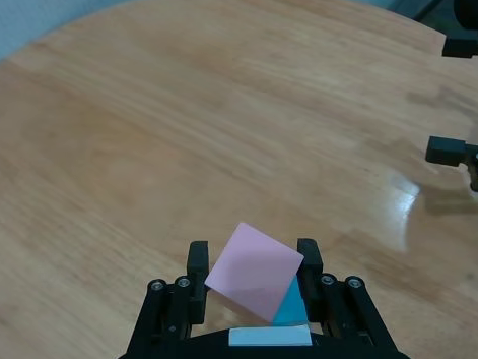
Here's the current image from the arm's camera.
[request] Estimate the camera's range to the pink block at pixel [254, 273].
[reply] 158 mm from the camera.
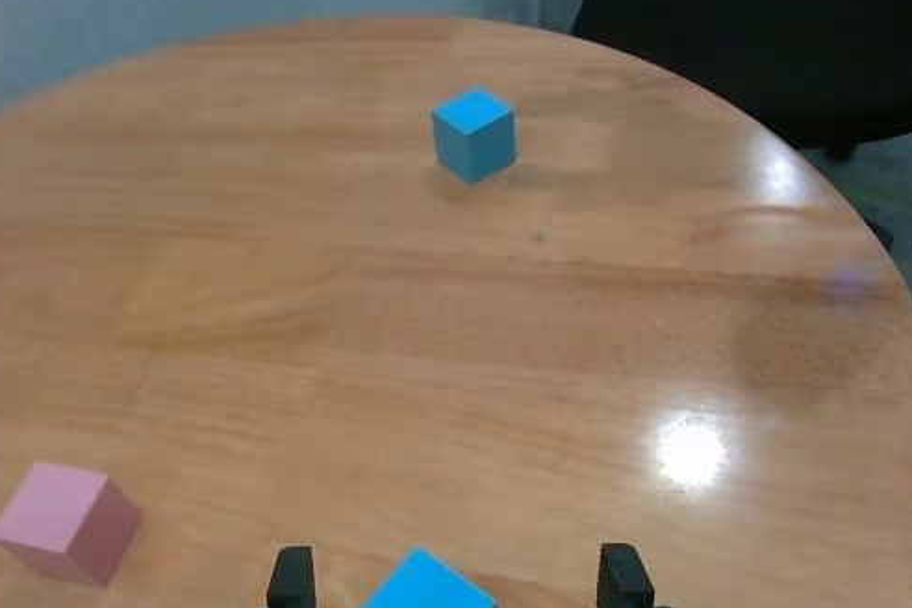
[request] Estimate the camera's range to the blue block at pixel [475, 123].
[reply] 350 mm from the camera.
